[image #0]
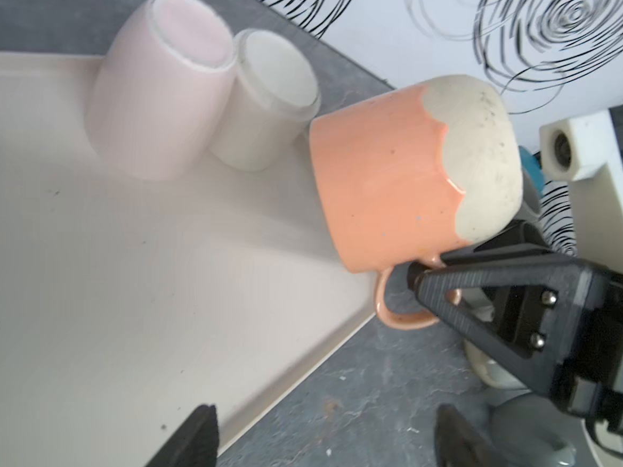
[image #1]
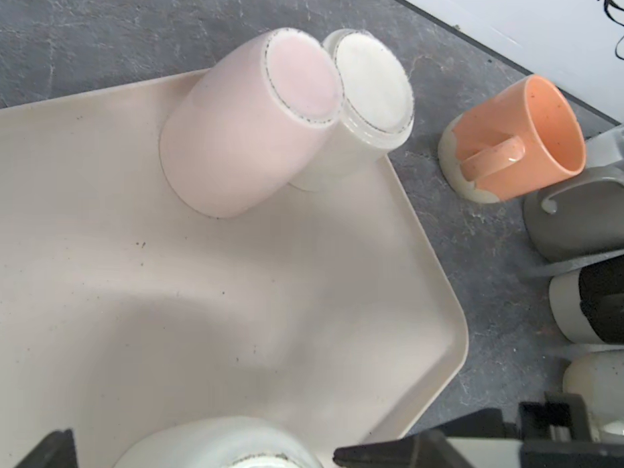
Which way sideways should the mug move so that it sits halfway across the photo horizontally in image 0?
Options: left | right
left
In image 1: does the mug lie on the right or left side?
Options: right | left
right
